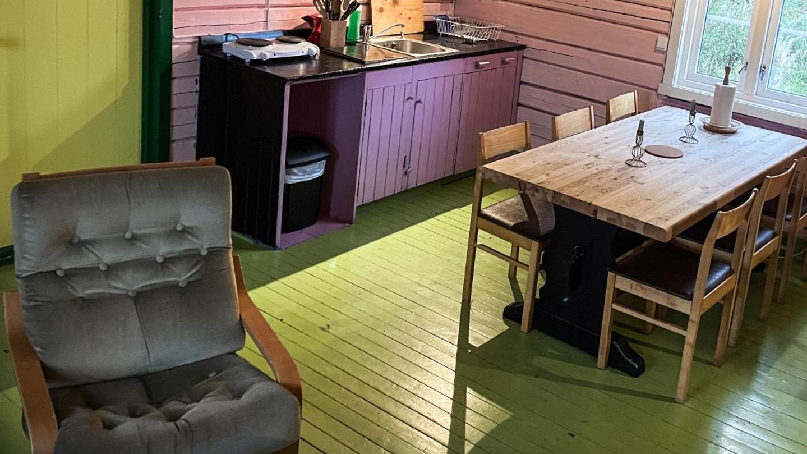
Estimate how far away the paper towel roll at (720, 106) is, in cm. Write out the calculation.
Edge pixels: (725, 84), (719, 127)
Real span ≈ 23.4 cm
Span in pixels = √((725 − 719)² + (127 − 84)²) = 43 px
Focal length ≈ 870 px
Depth = focal length × real span / span in pixels = 870 × 23.4 / 43 = 473.4 cm
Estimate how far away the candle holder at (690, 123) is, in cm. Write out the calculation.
Edge pixels: (691, 102), (693, 144)
Real span ≈ 22.1 cm
Span in pixels = √((693 − 691)² + (144 − 102)²) = 42 px
Depth = focal length × real span / span in pixels = 870 × 22.1 / 42 = 457.8 cm
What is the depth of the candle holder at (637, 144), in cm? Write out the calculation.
Edge pixels: (639, 119), (641, 167)
Real span ≈ 22.0 cm
Span in pixels = √((641 − 639)² + (167 − 119)²) = 48 px
Depth = focal length × real span / span in pixels = 870 × 22.0 / 48 = 398.8 cm
